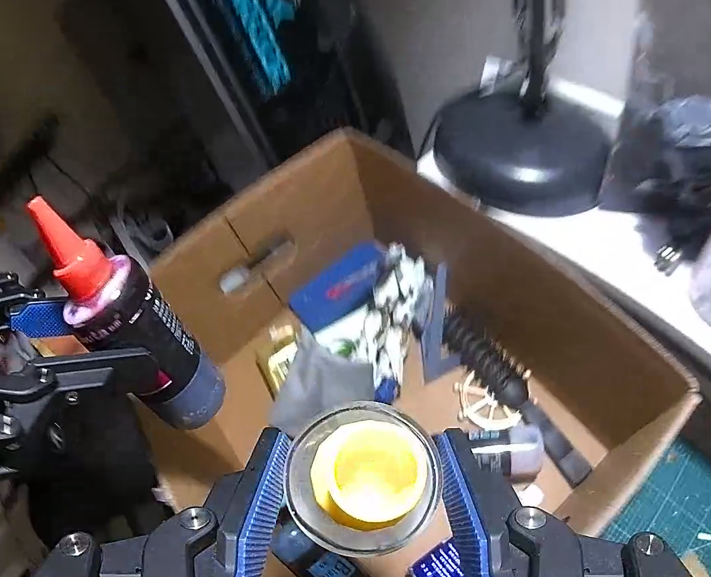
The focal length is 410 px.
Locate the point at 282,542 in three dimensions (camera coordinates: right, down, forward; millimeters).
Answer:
(-52, 176, 248)

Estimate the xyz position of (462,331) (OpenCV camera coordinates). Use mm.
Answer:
(95, 37, 359)

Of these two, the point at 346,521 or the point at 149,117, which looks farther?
the point at 149,117

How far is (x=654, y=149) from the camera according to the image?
0.20 metres

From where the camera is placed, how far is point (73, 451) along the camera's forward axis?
1.382 feet

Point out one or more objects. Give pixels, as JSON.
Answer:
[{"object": "yellow-capped glass jar", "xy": [365, 473]}]

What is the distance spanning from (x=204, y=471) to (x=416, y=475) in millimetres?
229

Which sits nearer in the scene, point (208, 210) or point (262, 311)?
point (262, 311)

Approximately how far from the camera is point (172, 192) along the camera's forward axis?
2.706 feet

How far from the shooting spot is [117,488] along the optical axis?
381mm

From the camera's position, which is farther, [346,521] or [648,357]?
[648,357]

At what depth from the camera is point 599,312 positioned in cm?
21.8

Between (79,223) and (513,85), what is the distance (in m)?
0.79

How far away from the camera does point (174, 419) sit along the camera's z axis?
0.18 meters

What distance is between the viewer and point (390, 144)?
1.367 ft

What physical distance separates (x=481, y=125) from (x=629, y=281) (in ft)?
0.52

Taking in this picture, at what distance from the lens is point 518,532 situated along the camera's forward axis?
0.217 feet

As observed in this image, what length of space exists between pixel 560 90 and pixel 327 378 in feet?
1.06
